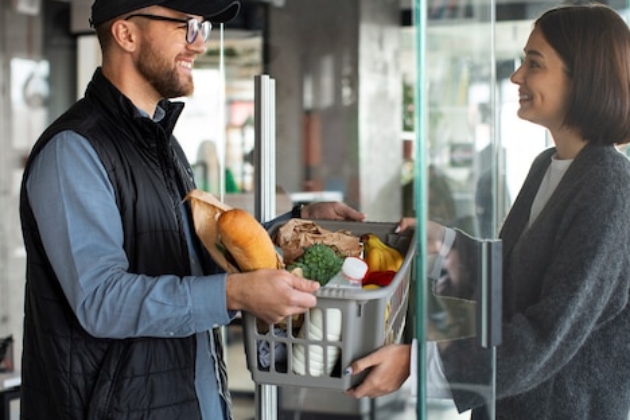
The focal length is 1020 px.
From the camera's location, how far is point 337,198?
5672mm

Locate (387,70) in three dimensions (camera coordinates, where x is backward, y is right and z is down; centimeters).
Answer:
(-549, 39, -75)

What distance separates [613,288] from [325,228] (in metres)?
0.55

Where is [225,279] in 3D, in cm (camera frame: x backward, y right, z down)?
(-160, -14, 11)

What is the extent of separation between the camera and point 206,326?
1646mm

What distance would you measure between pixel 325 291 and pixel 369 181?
4.08 m

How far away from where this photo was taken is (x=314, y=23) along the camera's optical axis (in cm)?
568

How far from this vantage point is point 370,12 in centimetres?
545

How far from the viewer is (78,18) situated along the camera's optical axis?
6188mm

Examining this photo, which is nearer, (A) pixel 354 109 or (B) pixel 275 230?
(B) pixel 275 230

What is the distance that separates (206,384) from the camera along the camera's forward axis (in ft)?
6.12

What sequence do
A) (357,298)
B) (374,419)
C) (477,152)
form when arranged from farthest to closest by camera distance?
(374,419), (477,152), (357,298)

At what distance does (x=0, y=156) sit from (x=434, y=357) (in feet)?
16.0

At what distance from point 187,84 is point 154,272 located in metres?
0.37

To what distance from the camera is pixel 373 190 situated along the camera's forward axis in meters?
5.47

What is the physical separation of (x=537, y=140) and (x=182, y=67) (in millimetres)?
690

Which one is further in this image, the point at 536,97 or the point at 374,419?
the point at 374,419

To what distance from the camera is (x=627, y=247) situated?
1553 millimetres

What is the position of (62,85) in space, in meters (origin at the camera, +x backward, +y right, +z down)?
(-6.21, -1.52, -0.75)

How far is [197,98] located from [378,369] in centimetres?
459

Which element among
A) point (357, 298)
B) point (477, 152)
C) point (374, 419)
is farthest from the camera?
point (374, 419)

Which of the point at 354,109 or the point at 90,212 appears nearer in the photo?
the point at 90,212

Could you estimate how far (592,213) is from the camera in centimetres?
151
